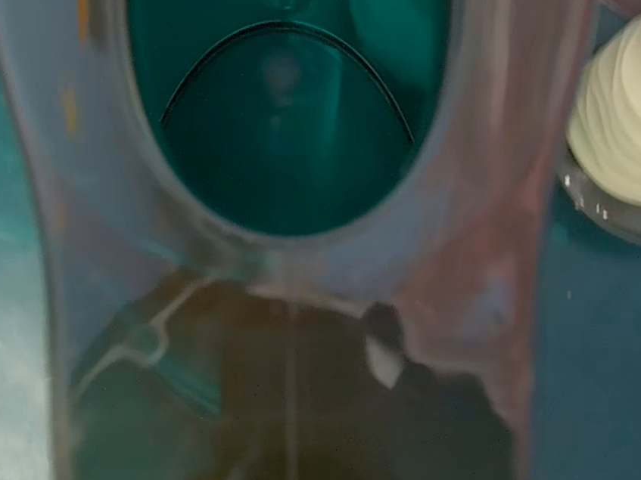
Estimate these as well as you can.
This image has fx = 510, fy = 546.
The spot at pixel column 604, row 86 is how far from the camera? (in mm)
Somewhere near 324mm.

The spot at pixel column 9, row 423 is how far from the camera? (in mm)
Somewhere near 264mm.

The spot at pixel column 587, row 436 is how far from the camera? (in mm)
Somewhere near 327mm.

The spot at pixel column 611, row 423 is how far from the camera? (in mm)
Somewhere near 331mm.

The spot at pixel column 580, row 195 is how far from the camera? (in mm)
Somewhere near 352mm.

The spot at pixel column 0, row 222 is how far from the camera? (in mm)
Somewhere near 285mm.

